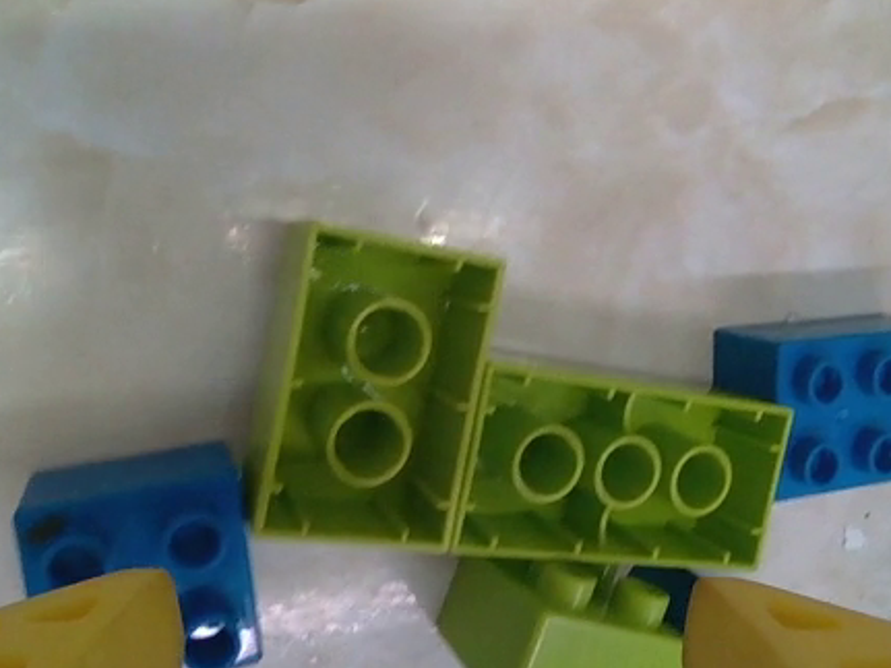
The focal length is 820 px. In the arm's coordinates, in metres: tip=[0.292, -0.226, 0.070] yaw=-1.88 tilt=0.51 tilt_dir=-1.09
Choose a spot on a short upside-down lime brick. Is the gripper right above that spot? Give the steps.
Short upside-down lime brick: pixel (381, 385)
Spot straight below the gripper: (350, 519)
Gap right in the picture ≈ 0.007 m
Gap up in the picture ≈ 0.020 m
Picture right, in the arm's axes = (cos(yaw), sin(yaw)) = (cos(-1.88), sin(-1.88)) = (-0.304, -0.953)
Picture up, in the arm's axes = (-sin(yaw), cos(yaw)) = (0.953, -0.304)
Move = gap right × picture right + gap up × picture up = 0.007 × (-0.304, -0.953) + 0.020 × (0.953, -0.304) = (0.017, -0.013) m
New position = tip + move = (0.292, -0.226) + (0.017, -0.013) = (0.309, -0.239) m
Distance to move = √(0.017² + (-0.013)²) = 0.021 m
Lined up (within 0.02 m)? 0.021 ≥ 0.02, so no
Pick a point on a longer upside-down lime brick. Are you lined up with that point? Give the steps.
Longer upside-down lime brick: pixel (625, 474)
Spot straight below the gripper: (350, 519)
Gap right in the picture ≈ 0.052 m
Gap up in the picture ≈ 0.002 m
Picture right, in the arm's axes = (cos(yaw), sin(yaw)) = (cos(-1.88), sin(-1.88)) = (-0.304, -0.953)
Picture up, in the arm's axes = (-sin(yaw), cos(yaw)) = (0.953, -0.304)
Move = gap right × picture right + gap up × picture up = 0.052 × (-0.304, -0.953) + 0.002 × (0.953, -0.304) = (-0.014, -0.050) m
New position = tip + move = (0.292, -0.226) + (-0.014, -0.050) = (0.278, -0.276) m
Distance to move = √((-0.014)² + (-0.050)²) = 0.052 m
Lined up (within 0.02 m)? 0.052 ≥ 0.02, so no
